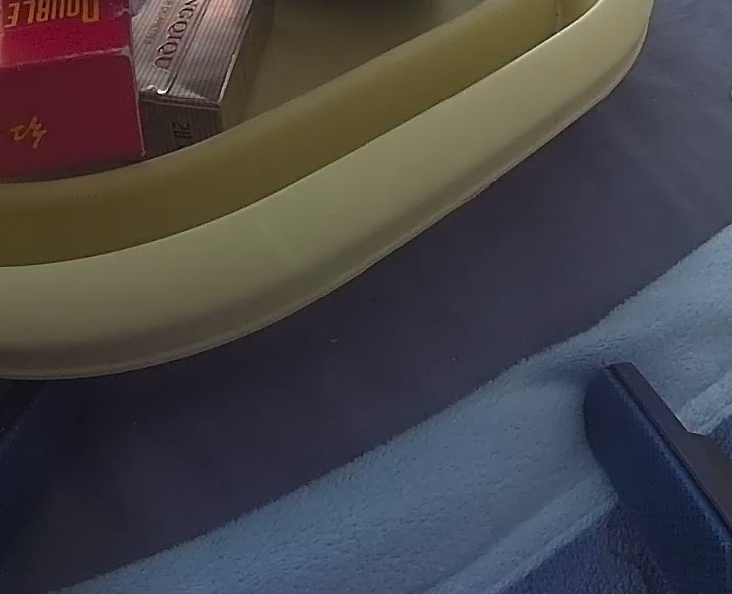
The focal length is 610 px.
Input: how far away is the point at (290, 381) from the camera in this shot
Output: That's 4.7 inches.
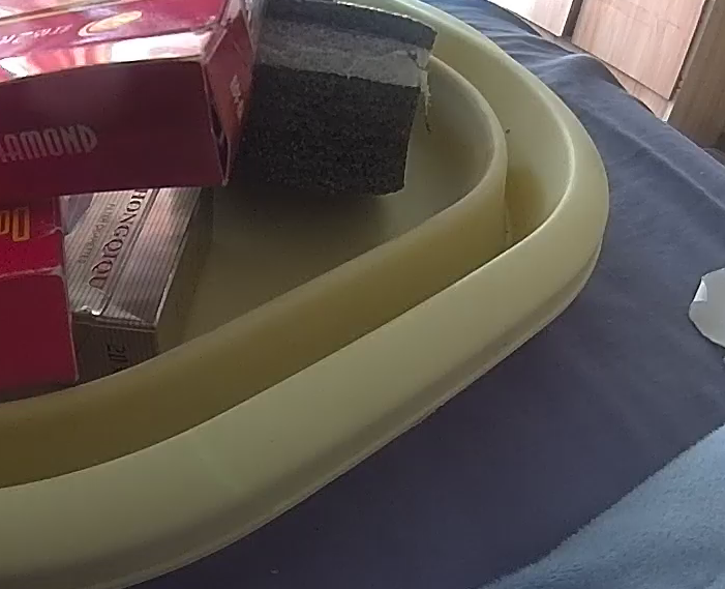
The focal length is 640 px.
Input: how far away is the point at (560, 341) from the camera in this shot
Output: That's 6.7 inches.
